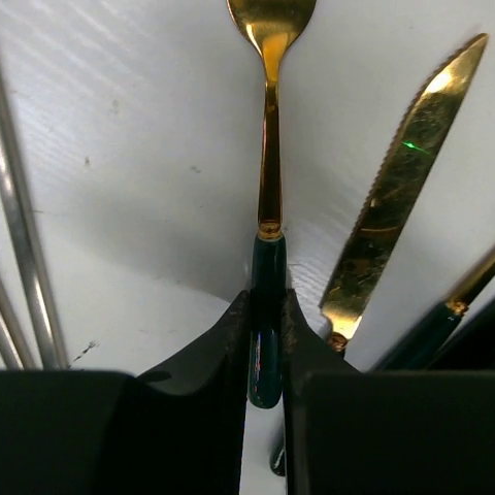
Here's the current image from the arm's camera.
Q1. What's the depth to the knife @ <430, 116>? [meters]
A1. approx. 0.122 meters

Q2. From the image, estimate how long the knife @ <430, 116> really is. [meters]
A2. approx. 0.104 meters

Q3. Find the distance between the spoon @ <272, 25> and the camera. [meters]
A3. approx. 0.104 meters

